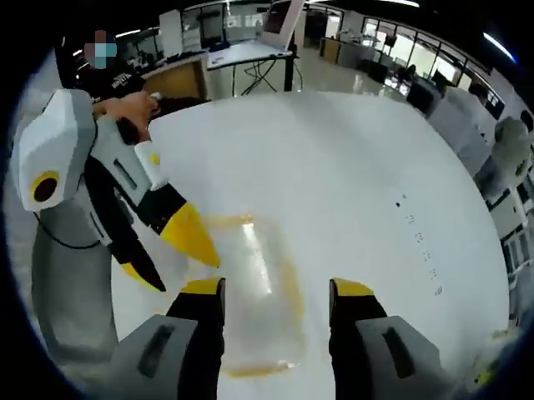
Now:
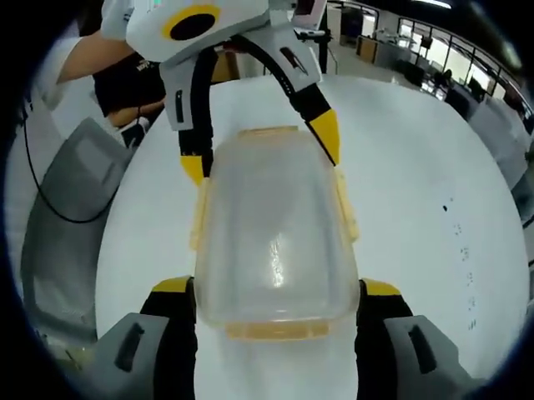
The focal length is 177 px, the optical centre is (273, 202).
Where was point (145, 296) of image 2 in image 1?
[169, 304]
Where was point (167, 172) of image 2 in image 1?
hidden
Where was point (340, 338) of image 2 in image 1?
[325, 307]
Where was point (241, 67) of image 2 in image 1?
[208, 81]
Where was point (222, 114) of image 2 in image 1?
[205, 140]
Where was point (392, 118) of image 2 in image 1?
[351, 132]
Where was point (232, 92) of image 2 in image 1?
[209, 116]
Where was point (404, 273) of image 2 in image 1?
[365, 256]
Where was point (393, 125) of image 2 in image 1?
[351, 138]
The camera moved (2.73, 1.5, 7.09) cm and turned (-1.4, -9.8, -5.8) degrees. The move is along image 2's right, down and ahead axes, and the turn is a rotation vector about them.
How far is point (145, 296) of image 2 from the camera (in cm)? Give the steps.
Same point in image 1: (169, 304)
Lens distortion: too large to triangulate
Depth ≈ 15.5 cm
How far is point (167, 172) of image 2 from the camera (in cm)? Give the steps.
Same point in image 1: hidden, so can't triangulate
Depth ≈ 25.5 cm
